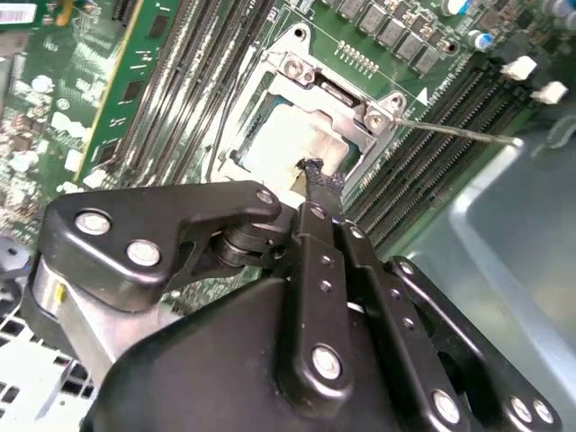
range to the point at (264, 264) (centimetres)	11.4
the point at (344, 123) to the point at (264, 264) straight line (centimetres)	9.0
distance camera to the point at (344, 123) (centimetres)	17.2
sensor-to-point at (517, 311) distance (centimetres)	14.1
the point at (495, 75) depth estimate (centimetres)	16.0
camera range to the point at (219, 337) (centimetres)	6.6
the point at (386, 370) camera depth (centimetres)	7.6
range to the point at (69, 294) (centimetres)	6.8
